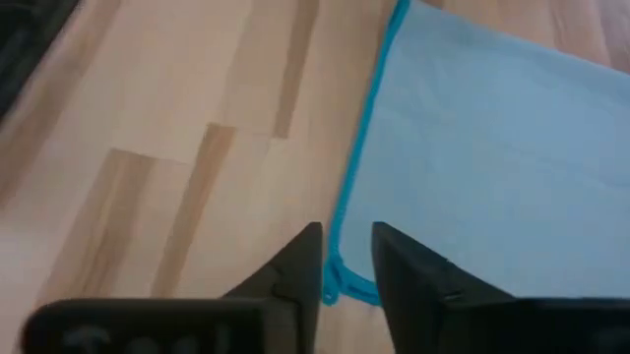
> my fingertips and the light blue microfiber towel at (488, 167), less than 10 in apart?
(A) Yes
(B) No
(A)
